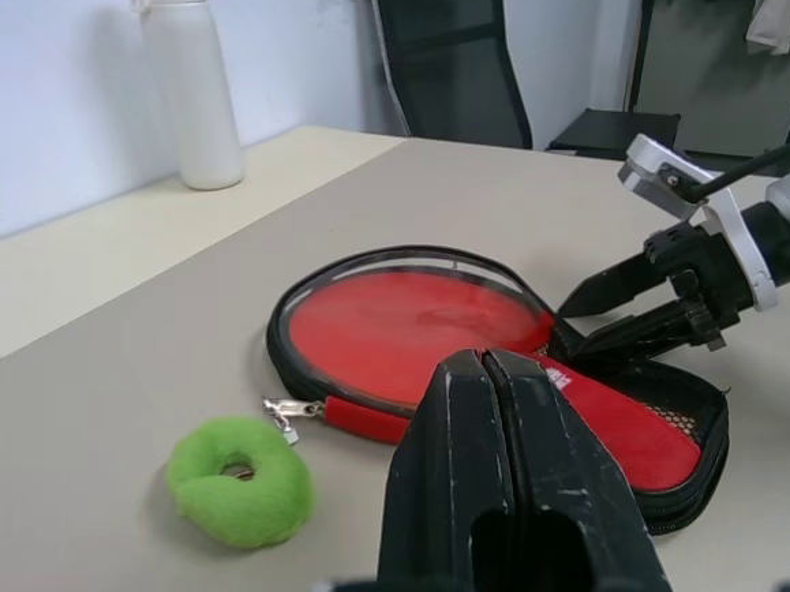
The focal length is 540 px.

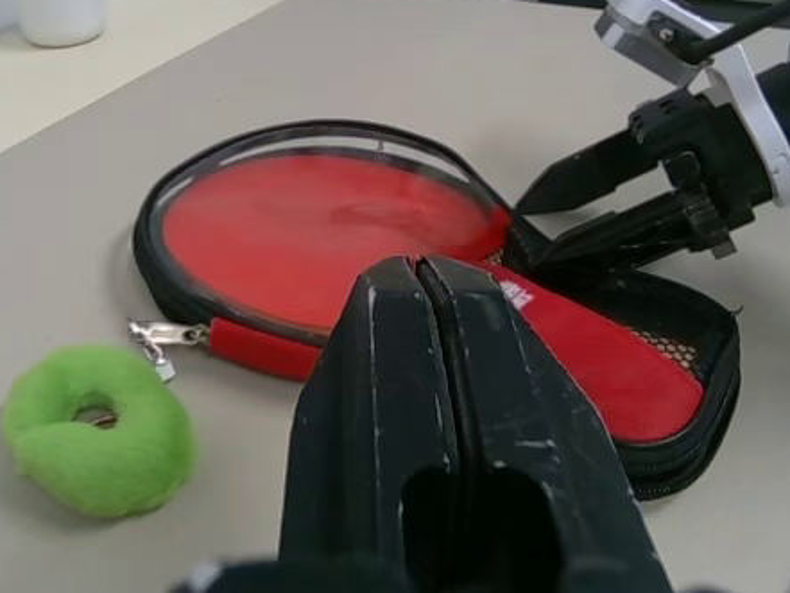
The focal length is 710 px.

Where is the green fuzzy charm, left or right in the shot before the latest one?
left
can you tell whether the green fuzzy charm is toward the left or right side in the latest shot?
left
